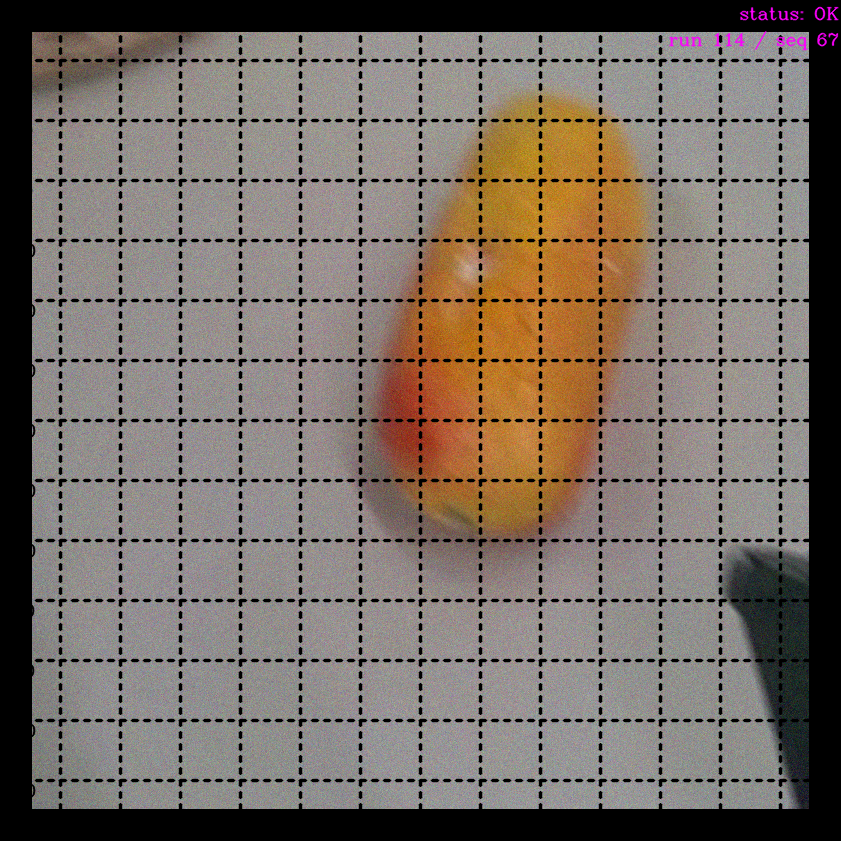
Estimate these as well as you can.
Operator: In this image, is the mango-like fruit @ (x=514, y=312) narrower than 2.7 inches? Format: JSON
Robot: {"result": true}
